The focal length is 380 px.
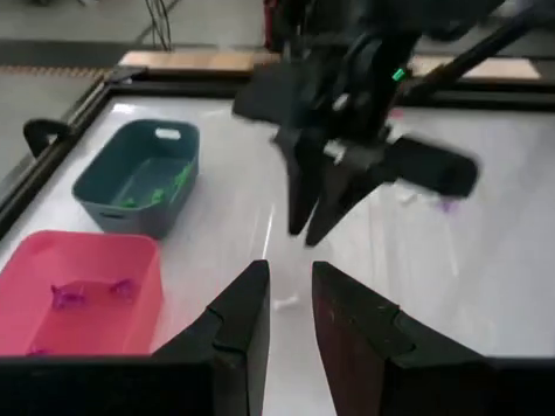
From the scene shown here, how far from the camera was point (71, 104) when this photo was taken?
87.97 inches

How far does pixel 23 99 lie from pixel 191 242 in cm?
249.6

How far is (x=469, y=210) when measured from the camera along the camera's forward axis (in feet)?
1.435

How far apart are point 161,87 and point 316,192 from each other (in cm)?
43.4

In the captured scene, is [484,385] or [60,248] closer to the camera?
[484,385]

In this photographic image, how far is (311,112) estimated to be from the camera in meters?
0.212

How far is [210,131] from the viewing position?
549 millimetres

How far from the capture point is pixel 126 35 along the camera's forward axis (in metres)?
2.927

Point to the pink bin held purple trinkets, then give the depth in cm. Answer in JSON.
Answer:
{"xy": [92, 291], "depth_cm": 35.7}

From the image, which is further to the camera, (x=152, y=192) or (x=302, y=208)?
(x=152, y=192)

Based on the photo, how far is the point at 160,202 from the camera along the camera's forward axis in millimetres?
372

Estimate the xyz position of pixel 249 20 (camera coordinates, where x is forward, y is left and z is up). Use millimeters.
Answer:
(3026, 228, 1503)

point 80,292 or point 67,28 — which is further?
point 67,28

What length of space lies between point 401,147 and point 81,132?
0.488m

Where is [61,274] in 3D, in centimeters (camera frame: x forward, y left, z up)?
(35.2, 20.8, -6.4)

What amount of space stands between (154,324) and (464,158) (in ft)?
0.906

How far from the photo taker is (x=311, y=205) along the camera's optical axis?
303 mm

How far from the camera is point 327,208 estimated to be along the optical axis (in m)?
0.279
